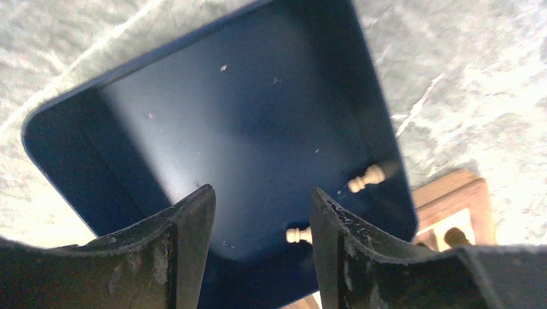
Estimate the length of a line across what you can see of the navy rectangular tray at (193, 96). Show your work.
Real size ≈ 18.3 cm
Edge pixels: (97, 236), (384, 99)
Size in the image = √((384 - 97)² + (236 - 99)²) = 318 px
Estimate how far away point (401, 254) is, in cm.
6.2
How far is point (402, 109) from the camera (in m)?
0.224
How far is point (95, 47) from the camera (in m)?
0.180
